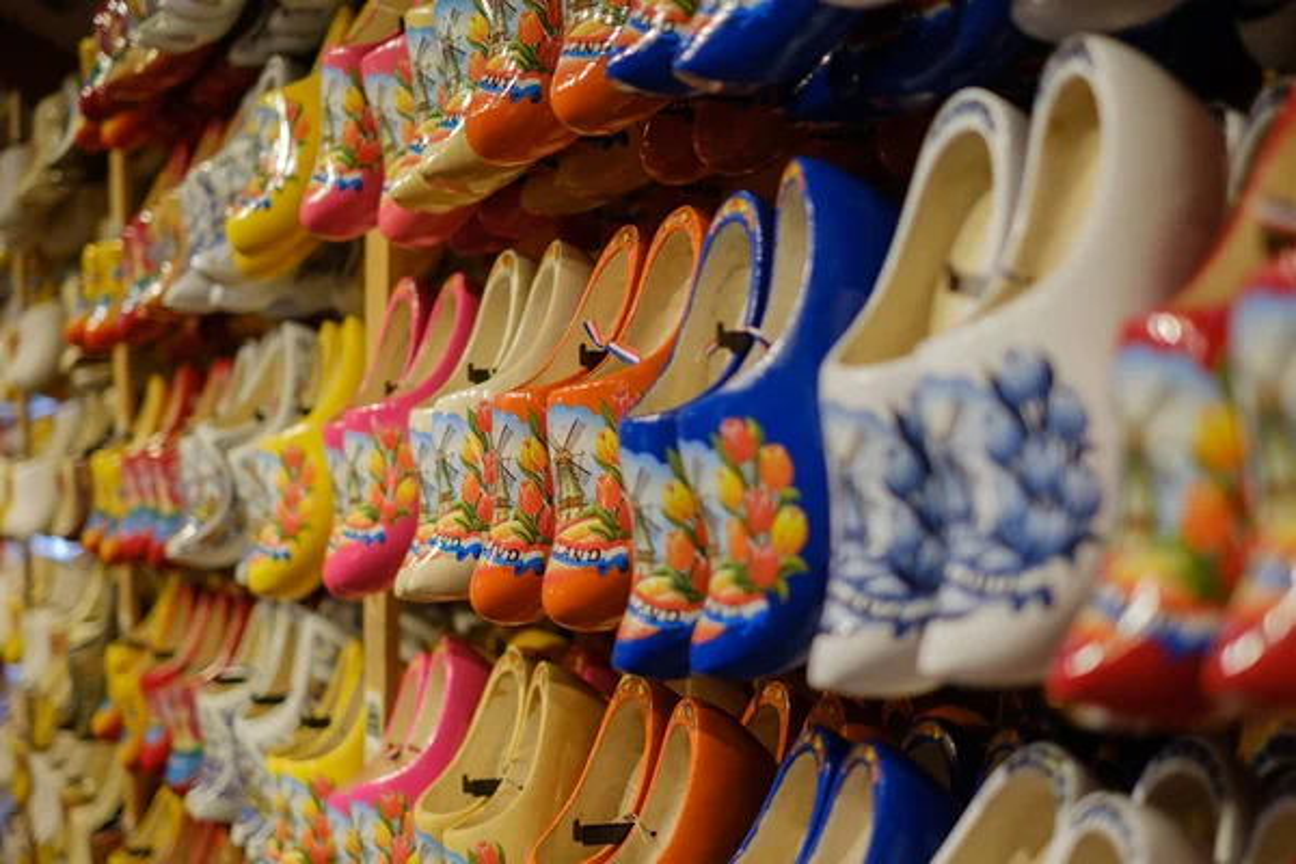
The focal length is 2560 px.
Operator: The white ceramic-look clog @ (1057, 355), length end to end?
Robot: about 0.8 feet
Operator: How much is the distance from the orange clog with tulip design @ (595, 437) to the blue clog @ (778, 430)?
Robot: about 0.9 feet
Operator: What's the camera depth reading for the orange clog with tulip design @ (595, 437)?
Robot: about 4.8 feet
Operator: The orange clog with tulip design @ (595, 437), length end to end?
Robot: about 0.8 feet
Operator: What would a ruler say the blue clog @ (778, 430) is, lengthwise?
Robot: about 0.8 feet
